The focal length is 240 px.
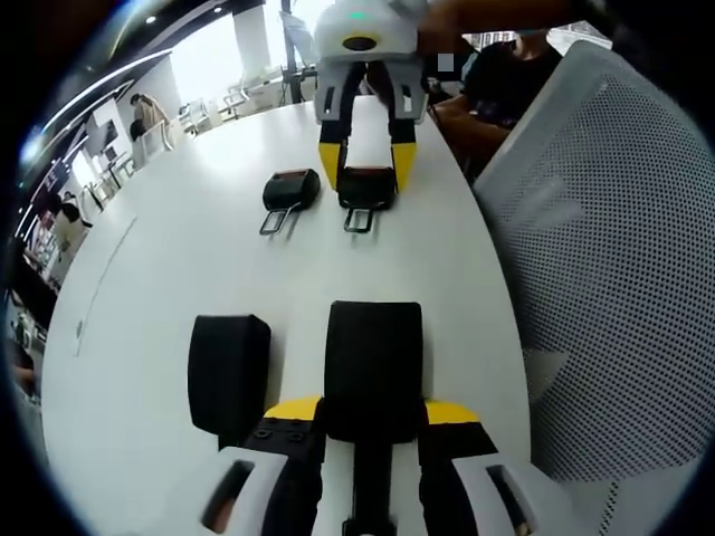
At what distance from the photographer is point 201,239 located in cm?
19.1

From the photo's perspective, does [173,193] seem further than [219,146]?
No

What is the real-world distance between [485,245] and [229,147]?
42.9 cm

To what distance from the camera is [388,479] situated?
9.0 centimetres

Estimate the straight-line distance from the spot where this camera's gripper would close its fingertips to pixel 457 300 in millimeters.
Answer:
80

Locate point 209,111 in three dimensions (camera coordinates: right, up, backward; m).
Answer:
(-2.427, 2.632, -2.286)

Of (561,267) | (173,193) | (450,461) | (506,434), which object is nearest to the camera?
(450,461)

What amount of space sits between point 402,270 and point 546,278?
11.1cm

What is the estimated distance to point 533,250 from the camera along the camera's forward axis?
0.15 m

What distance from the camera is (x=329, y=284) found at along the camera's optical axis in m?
0.16

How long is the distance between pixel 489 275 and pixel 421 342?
91 mm

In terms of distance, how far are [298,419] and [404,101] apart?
23.3 centimetres

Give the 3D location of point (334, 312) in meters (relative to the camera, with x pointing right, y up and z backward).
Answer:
(-0.016, -0.015, -0.116)

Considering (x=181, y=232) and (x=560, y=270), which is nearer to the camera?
(x=560, y=270)

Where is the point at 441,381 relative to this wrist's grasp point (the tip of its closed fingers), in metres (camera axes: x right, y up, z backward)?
(0.039, 0.002, -0.007)

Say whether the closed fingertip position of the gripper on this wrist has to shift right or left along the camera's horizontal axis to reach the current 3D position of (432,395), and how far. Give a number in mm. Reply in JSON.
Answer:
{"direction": "right", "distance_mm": 33}

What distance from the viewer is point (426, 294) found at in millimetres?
153

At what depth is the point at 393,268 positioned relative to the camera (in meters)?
0.16

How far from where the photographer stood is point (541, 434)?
4.05 inches

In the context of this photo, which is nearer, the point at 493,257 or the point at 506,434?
the point at 506,434

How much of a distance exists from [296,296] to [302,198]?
0.305 feet

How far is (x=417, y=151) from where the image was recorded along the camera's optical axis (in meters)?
0.25

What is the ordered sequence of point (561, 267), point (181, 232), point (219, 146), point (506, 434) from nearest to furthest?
point (506, 434) < point (561, 267) < point (181, 232) < point (219, 146)

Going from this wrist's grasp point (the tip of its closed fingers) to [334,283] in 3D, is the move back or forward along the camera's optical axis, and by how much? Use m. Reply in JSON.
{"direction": "forward", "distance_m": 0.044}

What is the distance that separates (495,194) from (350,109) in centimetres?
16.3

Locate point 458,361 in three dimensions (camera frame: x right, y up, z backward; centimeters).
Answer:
(5.4, -4.7, -12.9)

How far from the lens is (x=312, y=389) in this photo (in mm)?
123
